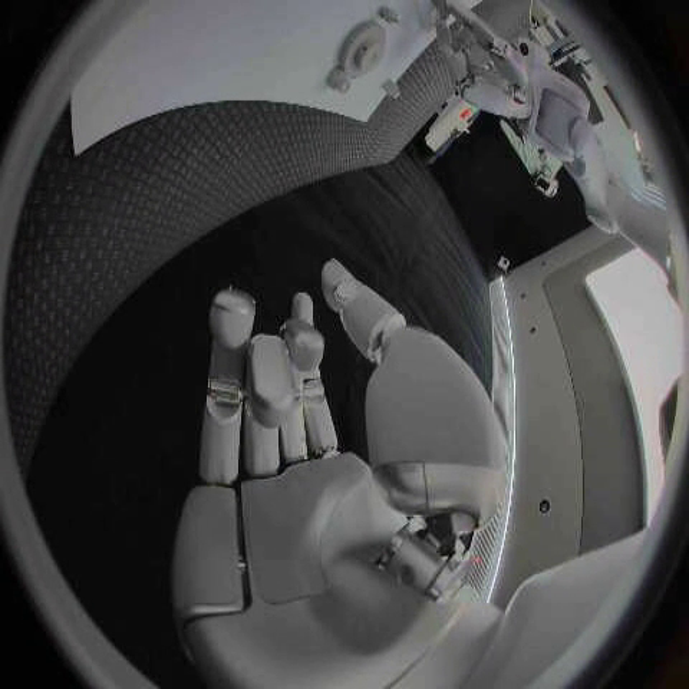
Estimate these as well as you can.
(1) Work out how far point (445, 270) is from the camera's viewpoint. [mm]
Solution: 1553 millimetres
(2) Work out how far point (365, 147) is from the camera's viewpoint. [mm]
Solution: 366 millimetres
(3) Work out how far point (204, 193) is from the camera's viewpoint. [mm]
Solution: 149 millimetres
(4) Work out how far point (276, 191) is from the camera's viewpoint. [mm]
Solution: 265 millimetres
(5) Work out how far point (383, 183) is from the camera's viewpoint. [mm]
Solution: 1352 millimetres
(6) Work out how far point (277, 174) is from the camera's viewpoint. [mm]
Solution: 231 millimetres
